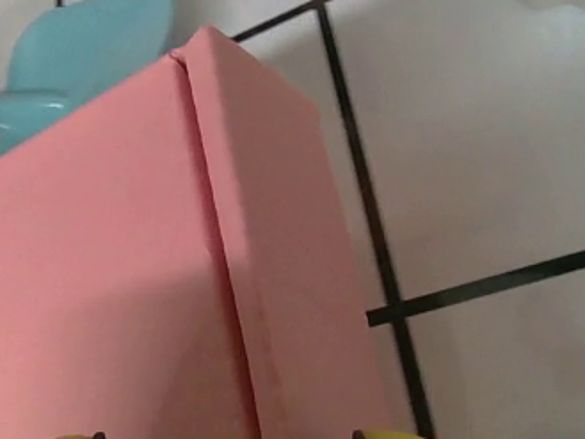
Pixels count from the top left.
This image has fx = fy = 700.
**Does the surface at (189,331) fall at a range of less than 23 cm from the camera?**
yep

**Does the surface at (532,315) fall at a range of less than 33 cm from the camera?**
yep

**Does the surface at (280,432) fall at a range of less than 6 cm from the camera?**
nope

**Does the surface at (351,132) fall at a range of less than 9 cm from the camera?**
nope

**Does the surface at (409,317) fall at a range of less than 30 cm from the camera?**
yep

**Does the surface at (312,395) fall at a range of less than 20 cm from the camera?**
yep

